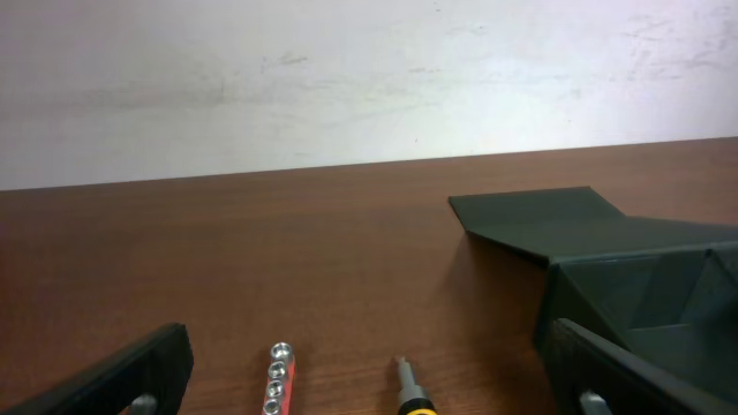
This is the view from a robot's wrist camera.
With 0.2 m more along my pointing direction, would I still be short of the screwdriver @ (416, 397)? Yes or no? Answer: no
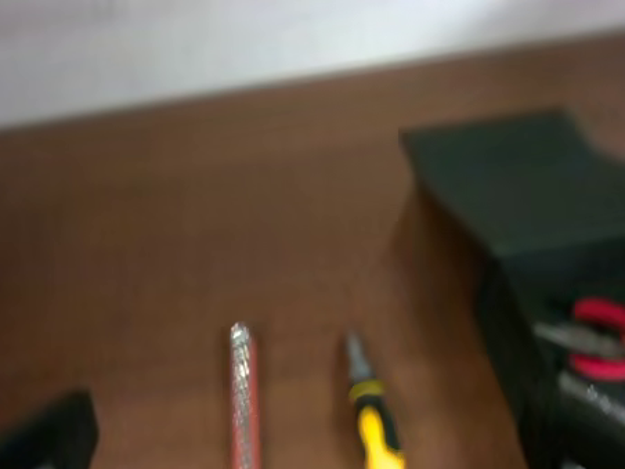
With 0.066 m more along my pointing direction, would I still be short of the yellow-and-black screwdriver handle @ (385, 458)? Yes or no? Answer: yes
